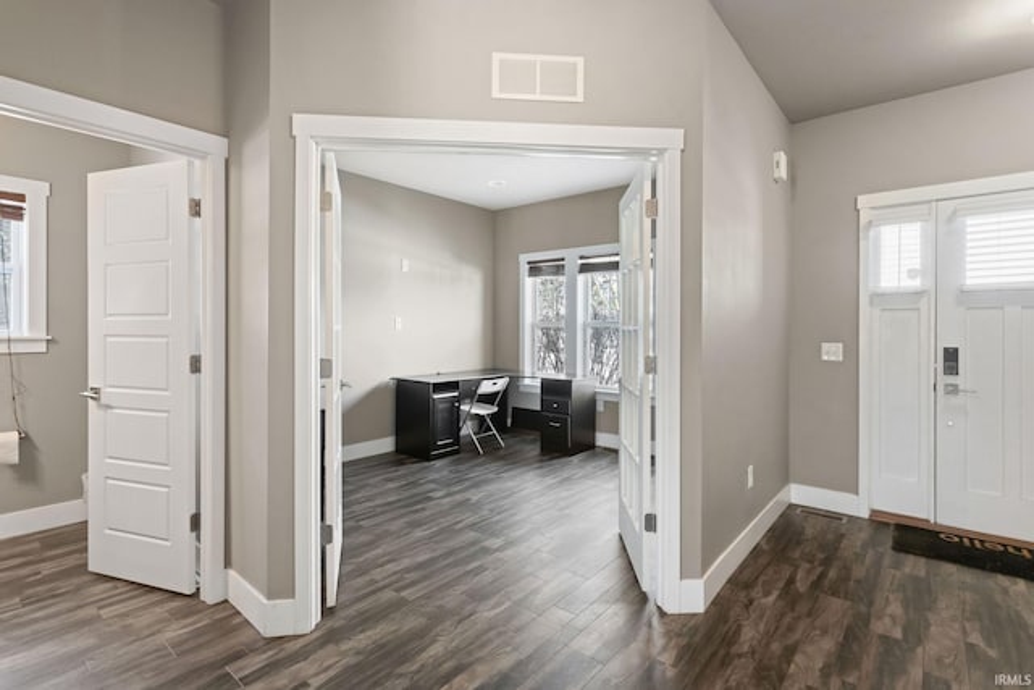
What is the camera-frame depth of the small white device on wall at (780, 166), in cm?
341.4
